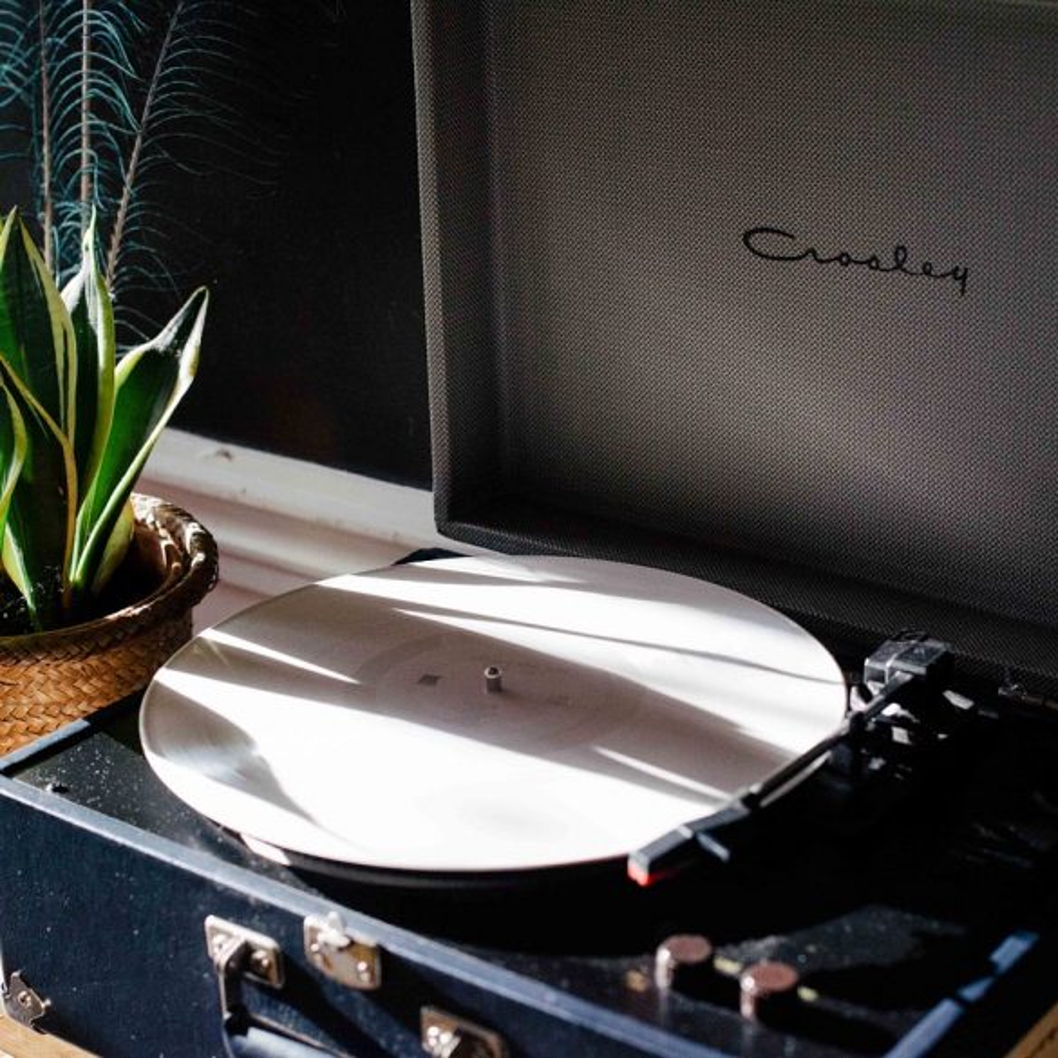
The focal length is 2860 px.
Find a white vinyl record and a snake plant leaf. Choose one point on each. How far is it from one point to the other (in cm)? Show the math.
White vinyl record: pixel (483, 709), depth ≈ 120.0 cm
Snake plant leaf: pixel (136, 425), depth ≈ 140.9 cm
Gap across the image ≈ 21.6 cm
Depth gap = 140.9 - 120.0 = 20.9 cm
Straight-line distance = √(gap across the image² + depth gap²) = √(21.6² + 20.9²) = 30.1 cm
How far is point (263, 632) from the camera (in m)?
1.271
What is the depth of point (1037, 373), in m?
1.249
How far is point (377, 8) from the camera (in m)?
1.490
